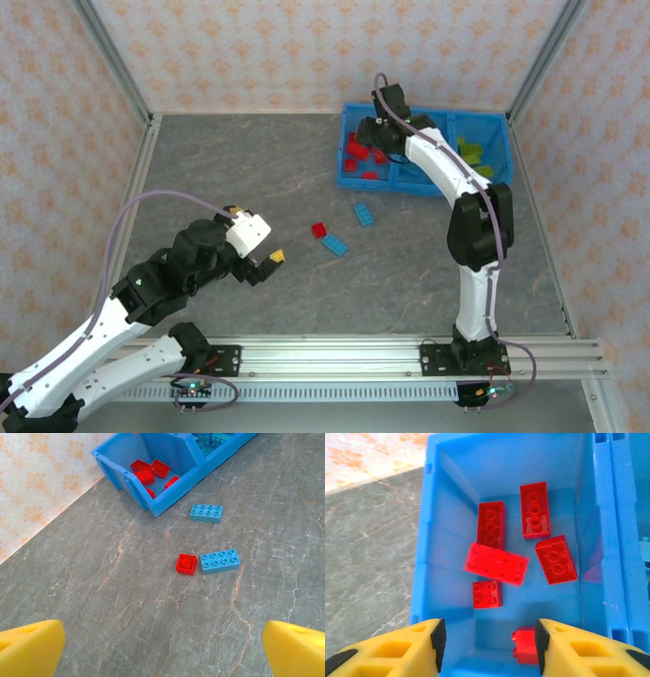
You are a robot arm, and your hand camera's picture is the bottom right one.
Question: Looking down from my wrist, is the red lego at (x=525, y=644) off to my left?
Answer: no

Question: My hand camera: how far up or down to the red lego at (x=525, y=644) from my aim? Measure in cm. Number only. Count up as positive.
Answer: -9.7

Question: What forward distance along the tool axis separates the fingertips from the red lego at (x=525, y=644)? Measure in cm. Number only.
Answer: 7.1

